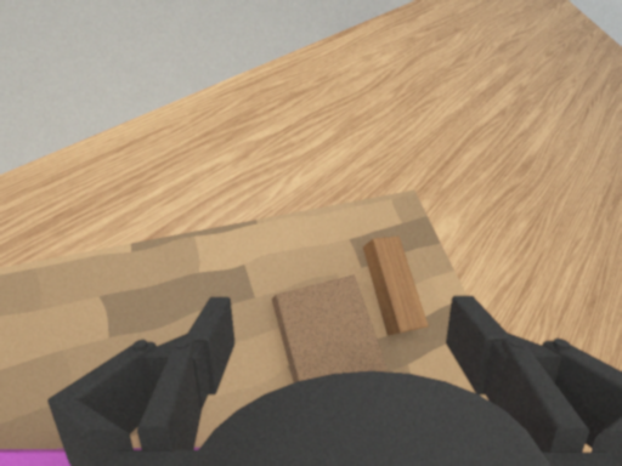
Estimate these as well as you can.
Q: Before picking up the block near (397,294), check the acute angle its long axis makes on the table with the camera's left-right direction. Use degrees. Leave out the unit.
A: 78
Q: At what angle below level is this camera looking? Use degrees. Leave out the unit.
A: 60
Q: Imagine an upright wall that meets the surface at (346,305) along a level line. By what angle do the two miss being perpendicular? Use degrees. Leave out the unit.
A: 0
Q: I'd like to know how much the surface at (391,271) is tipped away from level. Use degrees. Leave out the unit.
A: 1
